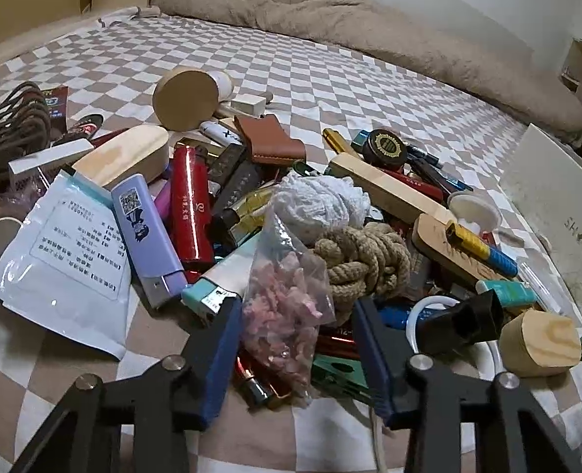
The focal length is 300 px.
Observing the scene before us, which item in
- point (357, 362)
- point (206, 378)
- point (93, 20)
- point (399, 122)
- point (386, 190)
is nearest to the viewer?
point (206, 378)

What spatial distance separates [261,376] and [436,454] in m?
0.087

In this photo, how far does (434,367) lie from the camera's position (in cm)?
7.1

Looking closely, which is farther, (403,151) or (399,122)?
(399,122)

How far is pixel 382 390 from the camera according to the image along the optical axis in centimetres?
7.3

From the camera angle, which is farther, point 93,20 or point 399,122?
point 93,20

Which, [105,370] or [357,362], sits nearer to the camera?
[105,370]

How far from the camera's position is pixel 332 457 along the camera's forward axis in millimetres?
105

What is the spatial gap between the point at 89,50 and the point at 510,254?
726 mm

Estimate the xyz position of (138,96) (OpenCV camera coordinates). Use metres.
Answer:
(-0.190, -0.172, 0.314)

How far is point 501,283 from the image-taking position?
0.180 metres

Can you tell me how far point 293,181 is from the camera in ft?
0.532

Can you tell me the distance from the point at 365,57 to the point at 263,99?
2.298 feet

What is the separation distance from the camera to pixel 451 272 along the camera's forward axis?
0.203 m

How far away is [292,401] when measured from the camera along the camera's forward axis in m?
0.122

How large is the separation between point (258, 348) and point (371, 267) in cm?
6.5

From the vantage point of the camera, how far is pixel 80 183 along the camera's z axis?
146mm

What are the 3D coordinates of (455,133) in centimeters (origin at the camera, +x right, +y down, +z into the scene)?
(31.8, -19.7, 50.1)

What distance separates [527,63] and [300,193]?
1.740 meters

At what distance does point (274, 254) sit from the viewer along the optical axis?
13.4 centimetres

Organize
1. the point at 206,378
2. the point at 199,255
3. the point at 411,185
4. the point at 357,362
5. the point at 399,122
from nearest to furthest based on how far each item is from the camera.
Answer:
1. the point at 206,378
2. the point at 357,362
3. the point at 199,255
4. the point at 411,185
5. the point at 399,122

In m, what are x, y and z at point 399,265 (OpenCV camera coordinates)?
(0.058, 0.016, 0.154)

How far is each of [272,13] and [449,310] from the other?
1006 mm
